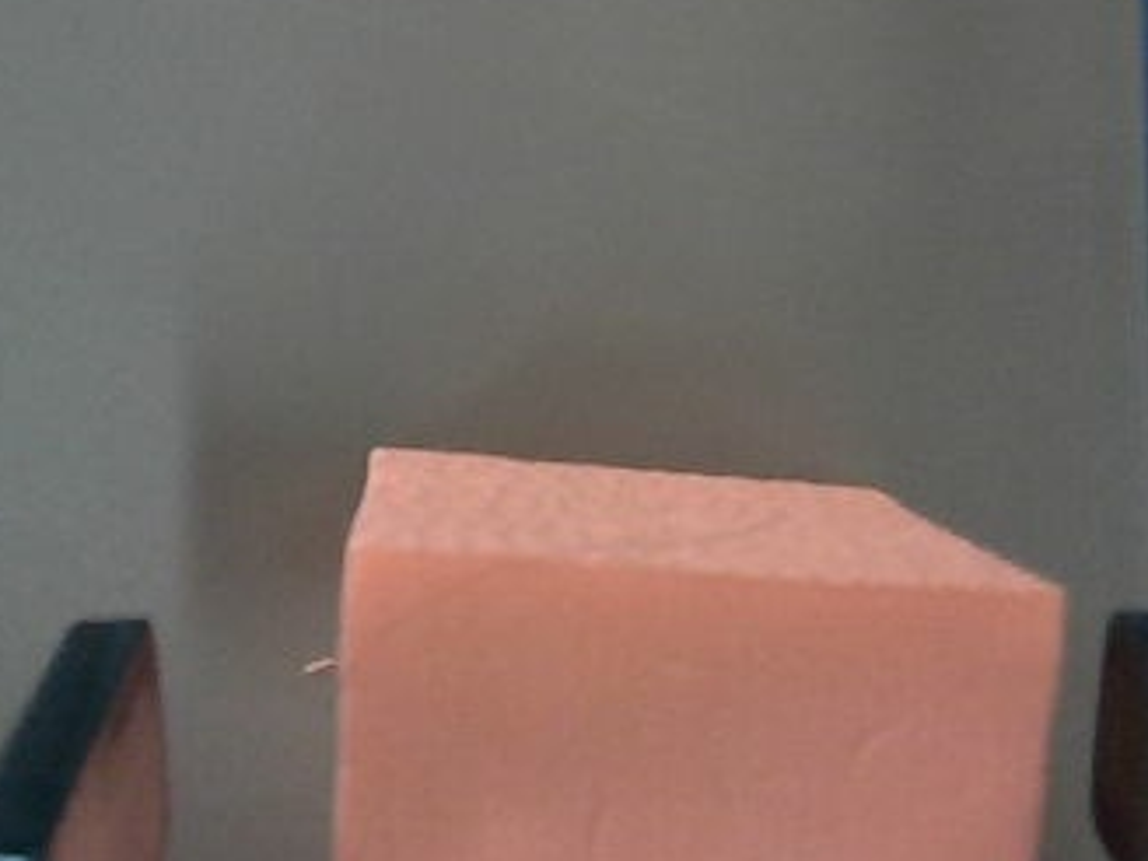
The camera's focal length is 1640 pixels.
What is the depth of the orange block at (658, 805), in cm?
12.4
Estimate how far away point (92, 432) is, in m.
0.184
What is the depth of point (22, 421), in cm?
18.3
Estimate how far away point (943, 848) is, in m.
0.124
